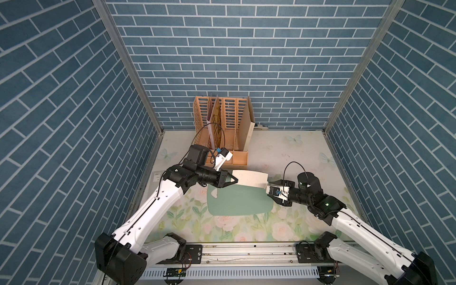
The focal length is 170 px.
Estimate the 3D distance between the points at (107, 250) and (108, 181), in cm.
44.6
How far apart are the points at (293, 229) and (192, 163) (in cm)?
59.3
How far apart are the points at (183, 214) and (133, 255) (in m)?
0.494
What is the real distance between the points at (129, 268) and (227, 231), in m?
0.490
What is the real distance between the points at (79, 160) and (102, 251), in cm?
40.3
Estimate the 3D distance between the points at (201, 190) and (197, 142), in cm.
31.8
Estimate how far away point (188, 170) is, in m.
0.576
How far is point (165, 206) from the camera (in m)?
0.474
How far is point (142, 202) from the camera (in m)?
0.902
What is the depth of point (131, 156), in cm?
93.4
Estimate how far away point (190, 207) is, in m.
0.886
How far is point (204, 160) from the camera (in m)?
0.600
